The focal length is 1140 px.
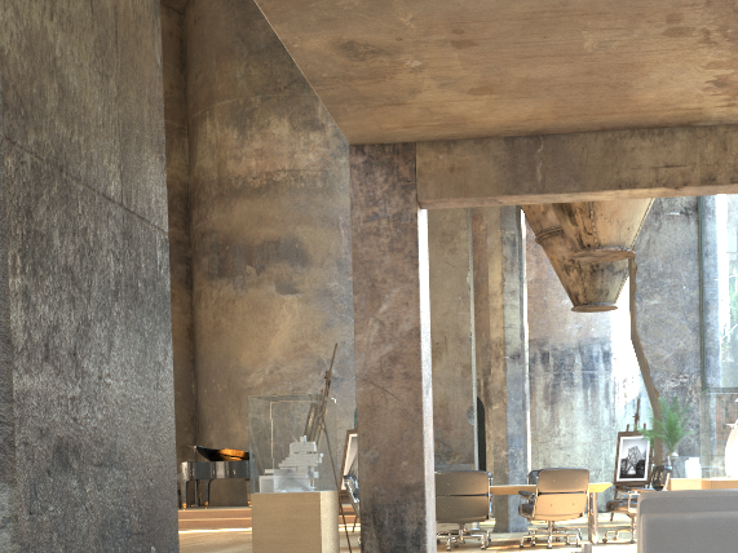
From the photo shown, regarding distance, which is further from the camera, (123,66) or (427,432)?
(427,432)

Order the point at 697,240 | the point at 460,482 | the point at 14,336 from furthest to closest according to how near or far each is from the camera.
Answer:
the point at 697,240
the point at 460,482
the point at 14,336

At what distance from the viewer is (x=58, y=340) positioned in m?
3.04

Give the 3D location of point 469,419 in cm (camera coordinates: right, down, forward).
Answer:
(152, 213, 1713)

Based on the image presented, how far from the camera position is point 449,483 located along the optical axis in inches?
479

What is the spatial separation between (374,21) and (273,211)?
56.0 ft

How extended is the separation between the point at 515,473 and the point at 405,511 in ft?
20.3

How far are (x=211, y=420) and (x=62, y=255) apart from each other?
73.9ft

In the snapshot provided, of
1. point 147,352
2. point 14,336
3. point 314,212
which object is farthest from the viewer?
point 314,212

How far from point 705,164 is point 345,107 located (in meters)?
3.19

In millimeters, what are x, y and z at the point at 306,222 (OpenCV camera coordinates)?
(-1285, -1077, 24913)

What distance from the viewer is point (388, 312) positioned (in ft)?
34.5

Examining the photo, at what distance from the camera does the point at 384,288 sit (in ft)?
34.6

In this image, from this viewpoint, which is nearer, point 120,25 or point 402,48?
point 120,25

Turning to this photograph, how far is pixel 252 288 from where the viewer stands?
2488 cm

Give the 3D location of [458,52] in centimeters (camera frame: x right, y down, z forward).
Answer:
(65, -157, 860)

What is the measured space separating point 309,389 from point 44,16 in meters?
21.3

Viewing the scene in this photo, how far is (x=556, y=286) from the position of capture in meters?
23.7

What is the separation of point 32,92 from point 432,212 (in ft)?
48.6

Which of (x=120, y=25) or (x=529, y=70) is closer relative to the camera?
(x=120, y=25)

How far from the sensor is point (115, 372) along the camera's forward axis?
338 cm

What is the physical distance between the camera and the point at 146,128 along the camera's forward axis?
12.6 feet

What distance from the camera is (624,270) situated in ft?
63.3
